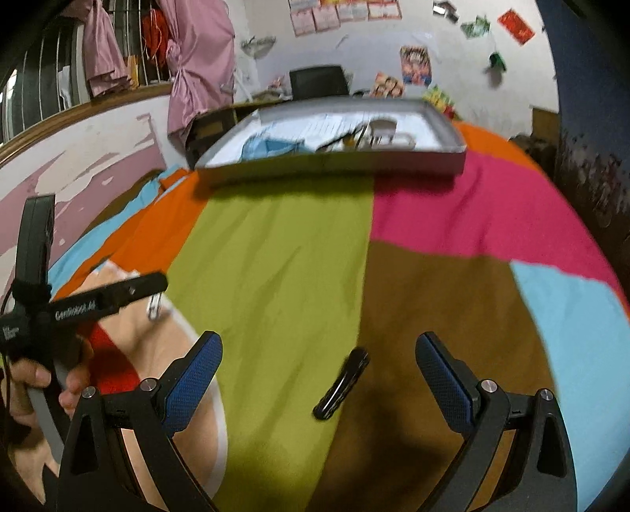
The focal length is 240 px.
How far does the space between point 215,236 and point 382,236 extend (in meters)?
0.184

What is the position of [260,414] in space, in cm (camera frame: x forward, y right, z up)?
(13.3, -3.7, -9.7)

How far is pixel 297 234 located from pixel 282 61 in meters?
2.283

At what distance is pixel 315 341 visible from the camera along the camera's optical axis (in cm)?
17.6

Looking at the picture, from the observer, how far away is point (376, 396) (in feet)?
0.435

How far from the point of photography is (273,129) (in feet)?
1.298

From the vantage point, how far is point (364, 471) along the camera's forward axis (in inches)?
3.74

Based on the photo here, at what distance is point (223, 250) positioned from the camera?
0.246 meters

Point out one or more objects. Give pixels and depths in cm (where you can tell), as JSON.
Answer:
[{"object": "grey tray", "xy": [335, 164], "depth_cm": 24.7}, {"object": "black bracelet", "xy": [341, 384]}]

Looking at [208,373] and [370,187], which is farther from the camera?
[370,187]

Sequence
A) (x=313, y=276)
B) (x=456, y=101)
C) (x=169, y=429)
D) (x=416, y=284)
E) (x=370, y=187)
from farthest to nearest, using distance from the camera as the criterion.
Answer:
(x=456, y=101) → (x=370, y=187) → (x=313, y=276) → (x=416, y=284) → (x=169, y=429)

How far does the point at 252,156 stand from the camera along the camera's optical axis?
0.866ft

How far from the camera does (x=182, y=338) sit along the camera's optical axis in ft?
0.608

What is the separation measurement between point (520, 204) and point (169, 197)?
0.502 meters

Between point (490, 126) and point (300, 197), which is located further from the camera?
point (490, 126)

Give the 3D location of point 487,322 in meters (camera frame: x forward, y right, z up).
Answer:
(0.147, 0.130, -0.043)

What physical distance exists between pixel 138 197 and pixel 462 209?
1108 mm

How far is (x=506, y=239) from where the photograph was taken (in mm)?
190
